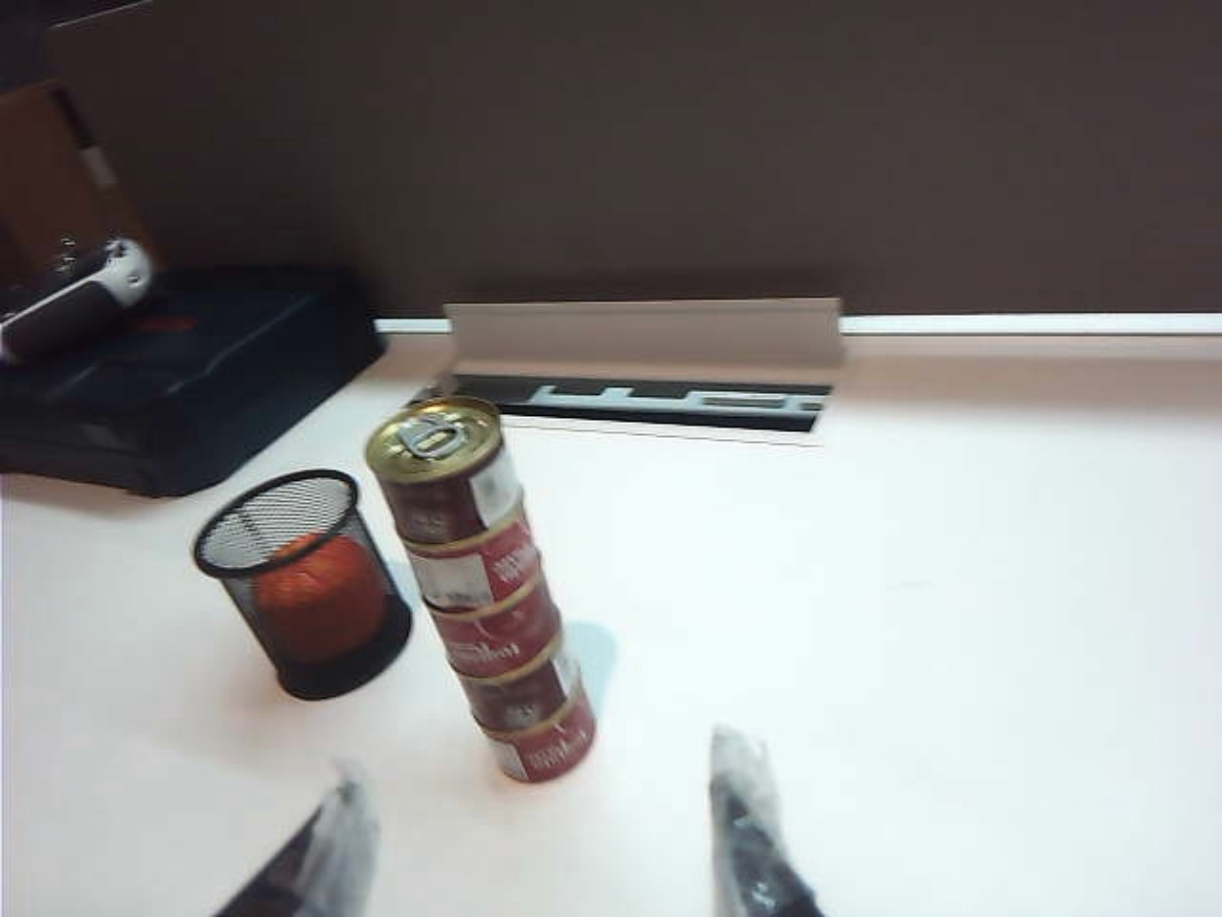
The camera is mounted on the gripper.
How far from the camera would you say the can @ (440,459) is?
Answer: roughly 328 mm
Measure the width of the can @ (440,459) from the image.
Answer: roughly 48 mm
